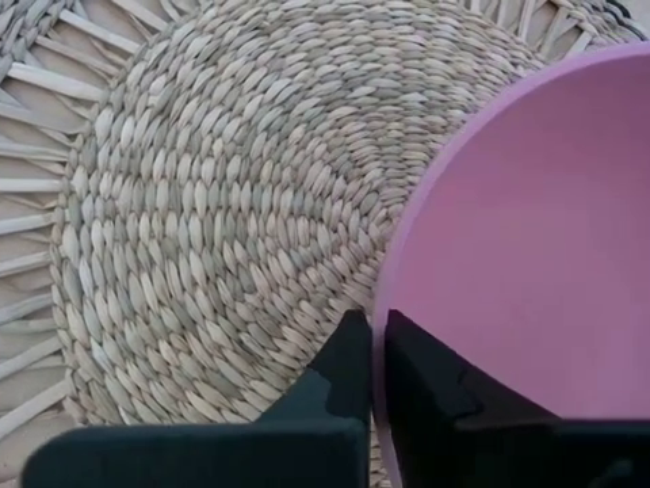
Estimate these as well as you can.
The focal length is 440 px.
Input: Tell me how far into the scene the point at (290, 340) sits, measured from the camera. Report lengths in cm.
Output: Around 16.1 cm.
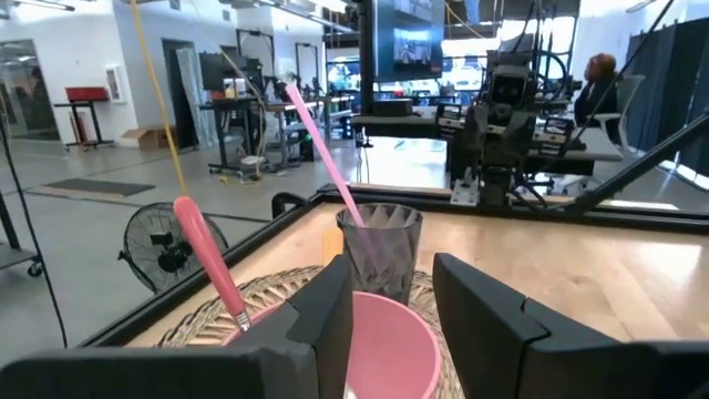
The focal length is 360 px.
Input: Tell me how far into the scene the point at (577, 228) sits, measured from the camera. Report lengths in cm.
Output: Around 62.6 cm.
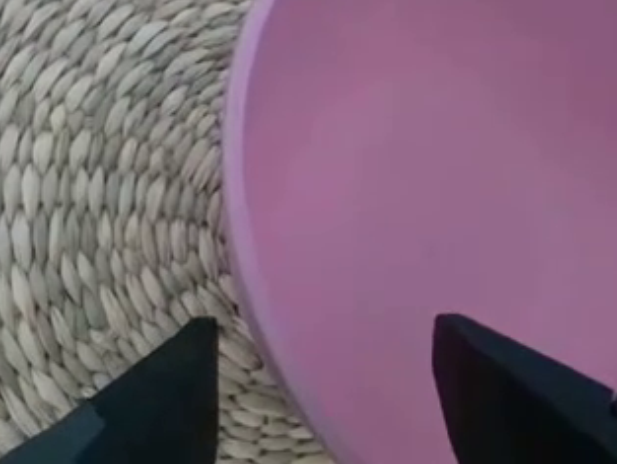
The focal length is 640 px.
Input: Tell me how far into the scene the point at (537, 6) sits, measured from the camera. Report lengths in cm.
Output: Around 16.2 cm.
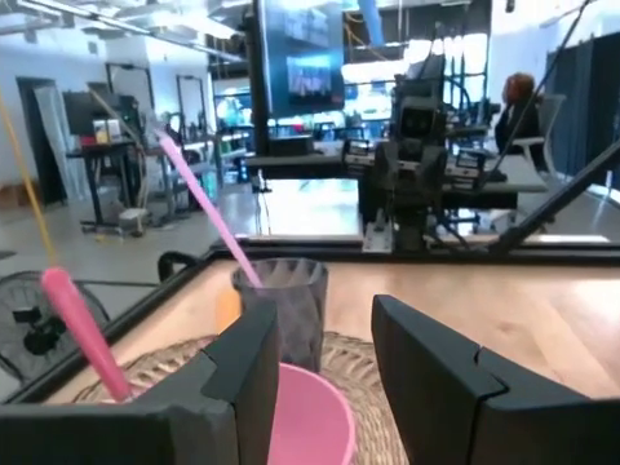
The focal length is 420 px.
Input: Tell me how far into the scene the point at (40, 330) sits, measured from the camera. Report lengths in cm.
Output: Around 155.2 cm.
